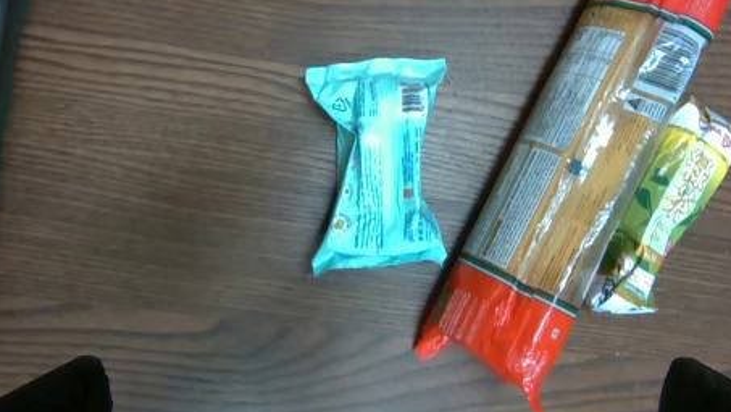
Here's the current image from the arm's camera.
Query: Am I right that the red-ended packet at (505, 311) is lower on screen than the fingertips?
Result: No.
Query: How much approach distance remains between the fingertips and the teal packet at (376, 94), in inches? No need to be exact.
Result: The teal packet at (376, 94) is 9 in ahead.
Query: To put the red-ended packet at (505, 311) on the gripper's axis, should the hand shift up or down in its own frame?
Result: Go down.
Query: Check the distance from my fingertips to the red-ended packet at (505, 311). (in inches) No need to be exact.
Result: Roughly 9 in.
